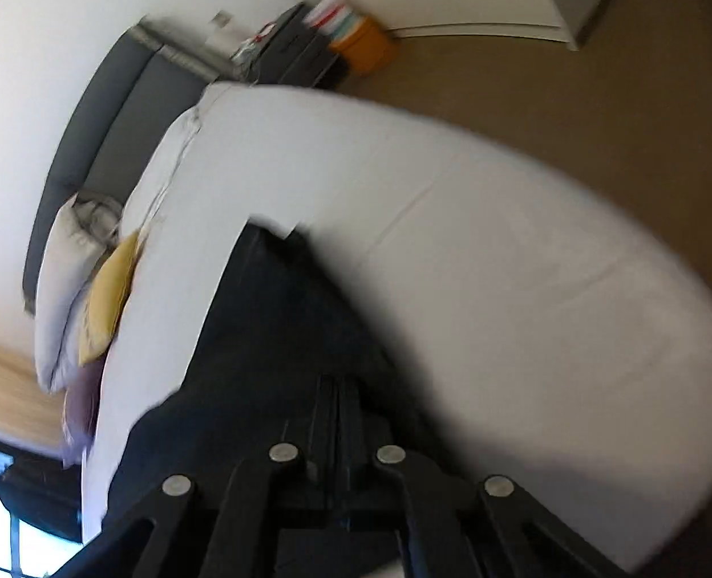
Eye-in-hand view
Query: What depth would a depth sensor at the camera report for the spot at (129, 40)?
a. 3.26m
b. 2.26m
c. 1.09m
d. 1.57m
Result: c
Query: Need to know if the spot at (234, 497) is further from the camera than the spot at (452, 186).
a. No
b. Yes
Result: a
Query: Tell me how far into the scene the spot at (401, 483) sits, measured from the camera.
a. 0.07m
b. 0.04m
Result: a
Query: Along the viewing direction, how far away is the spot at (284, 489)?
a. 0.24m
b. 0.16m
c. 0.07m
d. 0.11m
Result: c
